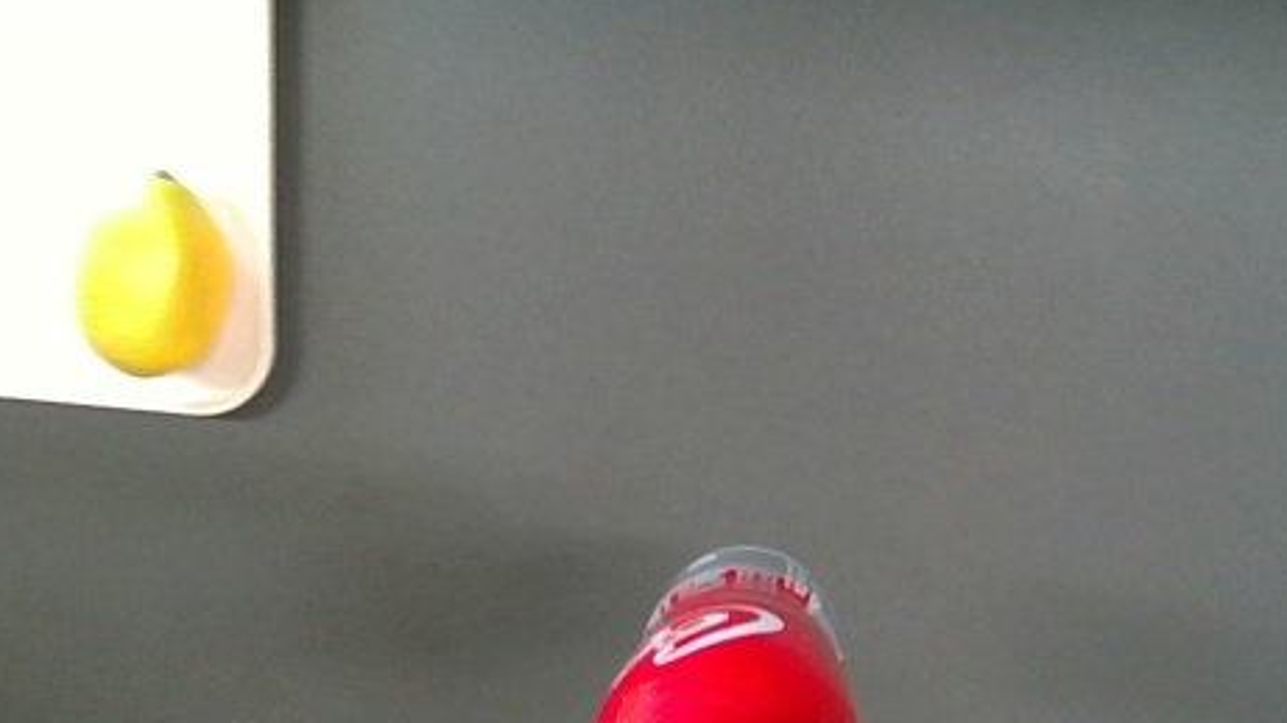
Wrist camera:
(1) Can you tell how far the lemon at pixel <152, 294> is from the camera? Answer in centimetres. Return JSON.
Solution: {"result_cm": 43.3}
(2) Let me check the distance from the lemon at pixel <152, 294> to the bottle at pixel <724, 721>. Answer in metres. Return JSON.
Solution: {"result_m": 0.379}
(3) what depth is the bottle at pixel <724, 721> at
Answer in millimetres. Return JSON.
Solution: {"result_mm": 162}
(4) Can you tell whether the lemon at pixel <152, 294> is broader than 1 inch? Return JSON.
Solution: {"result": true}
